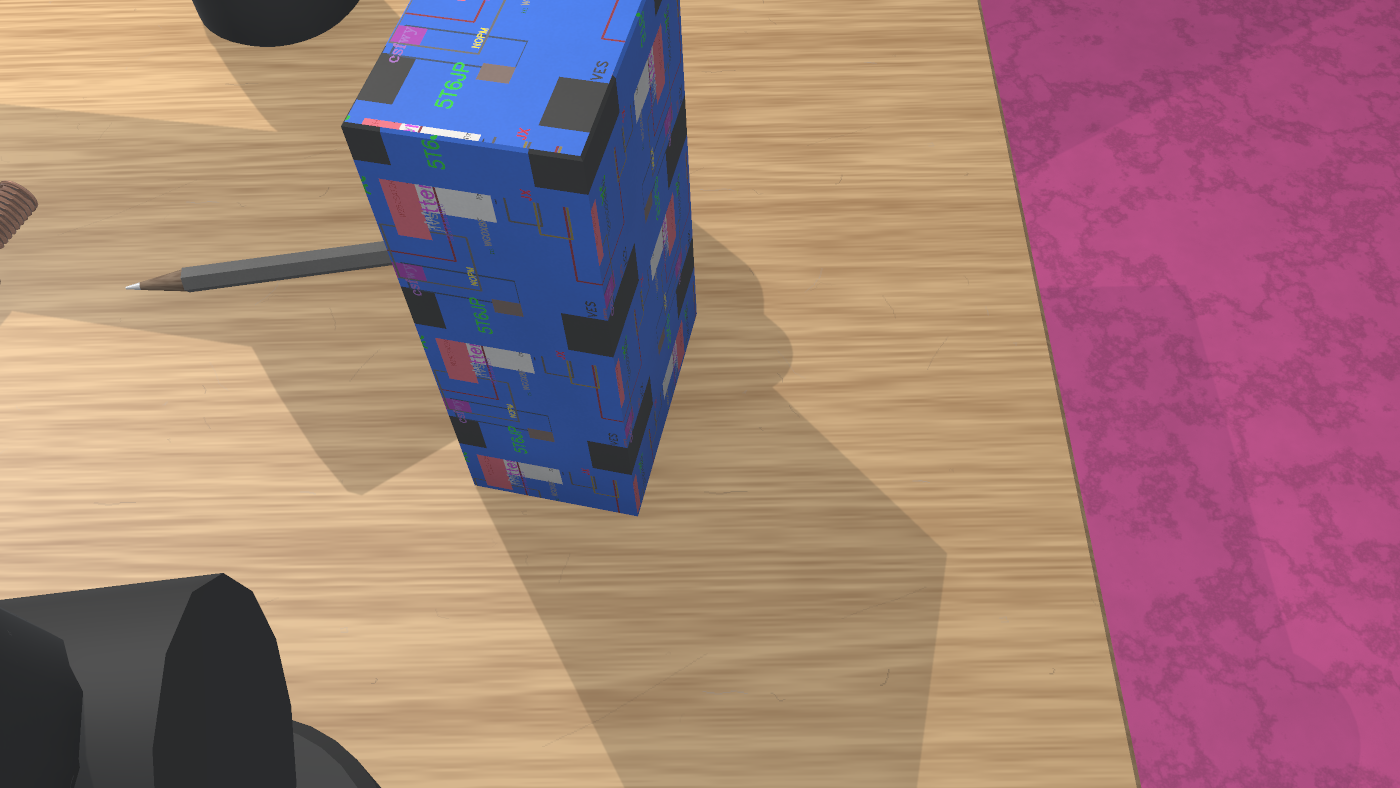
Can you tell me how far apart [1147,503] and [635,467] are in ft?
3.53

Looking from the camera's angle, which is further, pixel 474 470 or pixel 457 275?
pixel 474 470

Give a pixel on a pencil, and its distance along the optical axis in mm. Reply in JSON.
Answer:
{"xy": [270, 268], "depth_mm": 466}

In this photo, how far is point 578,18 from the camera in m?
0.30

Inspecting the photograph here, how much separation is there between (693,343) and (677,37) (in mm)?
135

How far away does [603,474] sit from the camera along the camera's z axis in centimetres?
39.0

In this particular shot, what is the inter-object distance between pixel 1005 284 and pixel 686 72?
173 mm

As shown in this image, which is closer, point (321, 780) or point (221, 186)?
point (321, 780)

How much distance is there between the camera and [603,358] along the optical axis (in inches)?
13.18

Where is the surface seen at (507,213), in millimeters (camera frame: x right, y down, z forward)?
(-46, -43, 292)

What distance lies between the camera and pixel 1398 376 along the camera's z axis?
141.6cm

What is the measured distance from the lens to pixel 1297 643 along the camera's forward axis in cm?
123.8

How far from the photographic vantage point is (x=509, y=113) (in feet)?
0.92

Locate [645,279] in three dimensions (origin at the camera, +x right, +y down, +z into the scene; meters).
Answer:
(-0.016, -0.034, 0.357)

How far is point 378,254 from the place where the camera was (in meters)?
0.47

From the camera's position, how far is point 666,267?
1.262 feet

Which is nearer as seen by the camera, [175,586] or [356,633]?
[175,586]

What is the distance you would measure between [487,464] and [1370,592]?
3.846 feet
